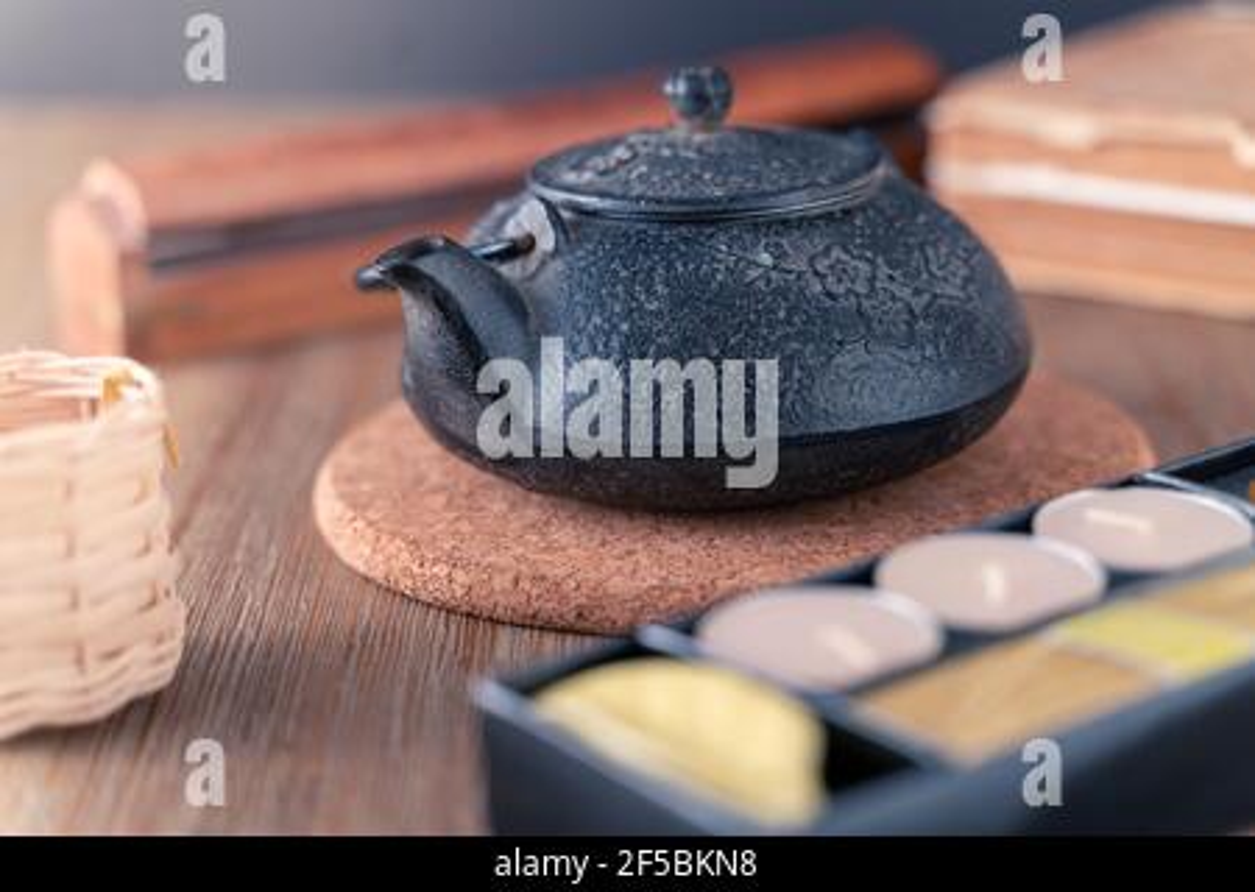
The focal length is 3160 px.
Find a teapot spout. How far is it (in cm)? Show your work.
Location: (455, 296)
Endpoints: (375, 260), (531, 333)
Apparent size = sqrt((531 - 375)**2 + (333 - 260)**2) = 172 px
True size ~ 3.6 cm
Distance from the camera = focal length * true size / apparent size = 3160 * 3.6 / 172 = 66.1 cm
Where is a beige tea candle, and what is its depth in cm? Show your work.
Location: (821, 634)
Endpoints: (698, 634), (941, 636)
Apparent size = sqrt((941 - 698)**2 + (636 - 634)**2) = 243 px
True size ~ 4.3 cm
Distance from the camera = focal length * true size / apparent size = 3160 * 4.3 / 243 = 55.9 cm
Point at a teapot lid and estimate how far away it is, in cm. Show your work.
Location: (709, 165)
Endpoints: (534, 168), (882, 160)
Apparent size = sqrt((882 - 534)**2 + (168 - 160)**2) = 348 px
True size ~ 7.3 cm
Distance from the camera = focal length * true size / apparent size = 3160 * 7.3 / 348 = 66.3 cm
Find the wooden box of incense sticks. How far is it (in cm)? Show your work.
Location: (383, 193)
Endpoints: (57, 285), (927, 59)
Apparent size = sqrt((927 - 57)**2 + (285 - 59)**2) = 899 px
True size ~ 25.1 cm
Distance from the camera = focal length * true size / apparent size = 3160 * 25.1 / 899 = 88.2 cm
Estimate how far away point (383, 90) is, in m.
1.16
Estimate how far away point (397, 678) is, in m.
0.63
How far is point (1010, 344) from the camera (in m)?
0.68
